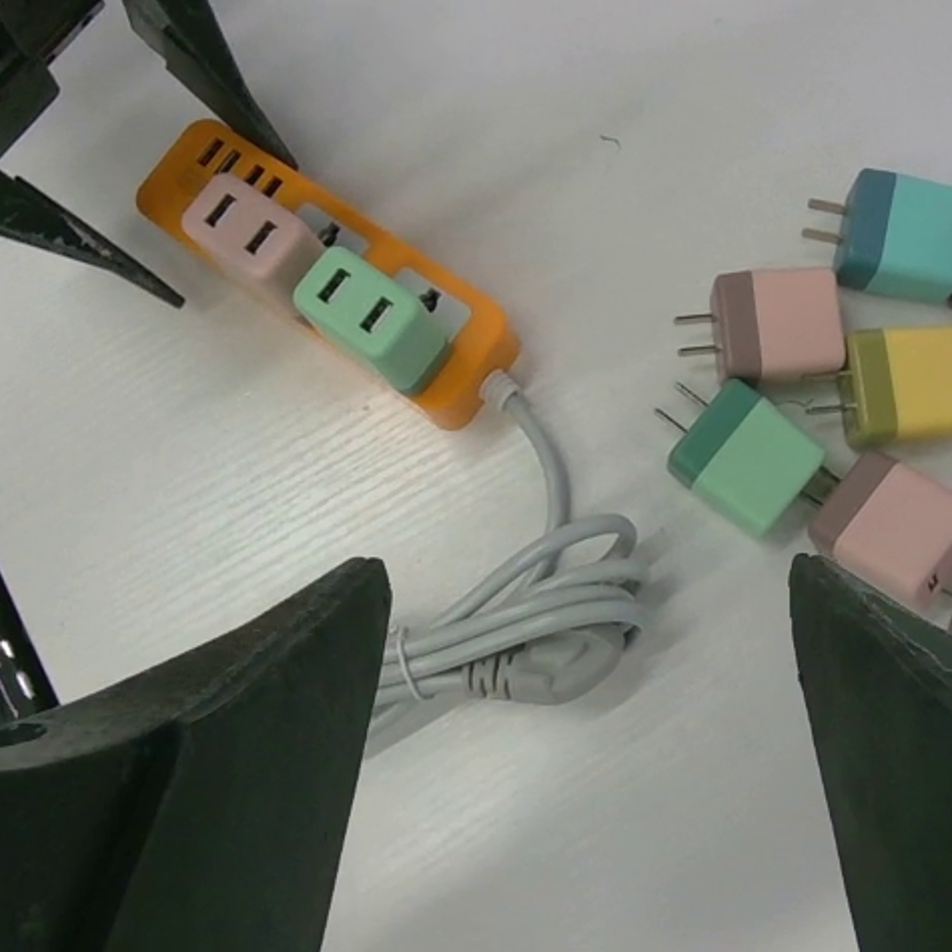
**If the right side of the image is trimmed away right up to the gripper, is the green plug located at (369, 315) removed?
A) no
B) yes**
A)

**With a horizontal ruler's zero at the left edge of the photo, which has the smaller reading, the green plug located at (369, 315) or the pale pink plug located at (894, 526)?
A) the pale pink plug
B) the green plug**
B)

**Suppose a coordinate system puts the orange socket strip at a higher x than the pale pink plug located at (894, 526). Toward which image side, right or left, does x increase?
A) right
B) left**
B)

